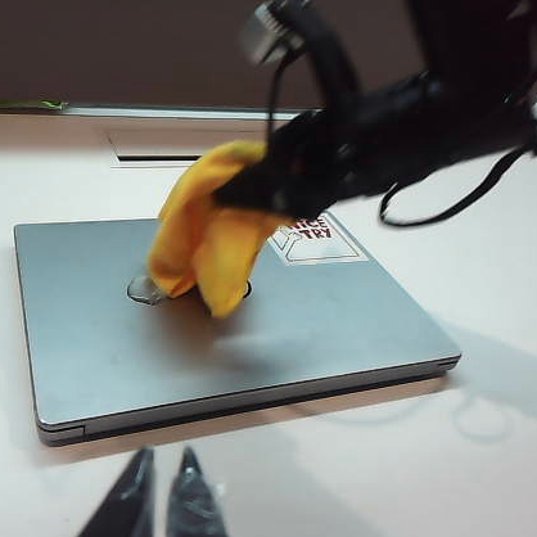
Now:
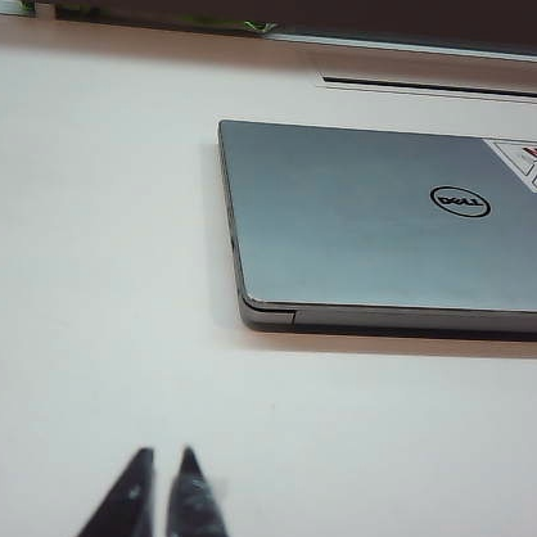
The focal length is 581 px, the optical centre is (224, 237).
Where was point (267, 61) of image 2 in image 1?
[65, 142]
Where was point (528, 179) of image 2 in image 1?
[283, 253]
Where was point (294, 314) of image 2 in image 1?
[84, 427]
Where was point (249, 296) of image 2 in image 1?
[42, 420]
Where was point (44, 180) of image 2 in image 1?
out of view
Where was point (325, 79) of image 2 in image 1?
[120, 158]
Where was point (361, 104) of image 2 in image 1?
[153, 183]
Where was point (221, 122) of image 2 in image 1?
[16, 227]
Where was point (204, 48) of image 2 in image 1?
[0, 132]
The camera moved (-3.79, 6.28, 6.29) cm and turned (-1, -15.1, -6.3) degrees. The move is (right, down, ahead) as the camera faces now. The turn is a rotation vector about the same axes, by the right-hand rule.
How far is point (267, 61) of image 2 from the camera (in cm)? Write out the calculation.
In image 1: (65, 142)
Lens distortion: small
Corrected for the turn = (65, 142) rotated by (1, 15.1, 6.3) degrees = (233, 127)
Disparity in y = 127 − 61 = 66 px
Pixels from centre = 127 − 237 = -110 px
Depth = (focal length × move down − pixels from centre × move ahead) / disparity = (581 × 6.28 − (-110) × 6.29) / 66 = (3648.68 − (-691.9)) / 66 = 4340.58 / 66 = 65.8 cm
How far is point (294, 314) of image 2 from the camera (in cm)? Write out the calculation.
In image 1: (84, 427)
Lens distortion: small
Corrected for the turn = (84, 427) rotated by (1, 15.1, 6.3) degrees = (221, 402)
Disparity in y = 402 − 314 = 88 px
Pixels from centre = 402 − 237 = 165 px
Depth = (focal length × move down − pixels from centre × move ahead) / disparity = (581 × 6.28 − 165 × 6.29) / 88 = (3648.68 − 1037.85) / 88 = 2610.83 / 88 = 29.7 cm
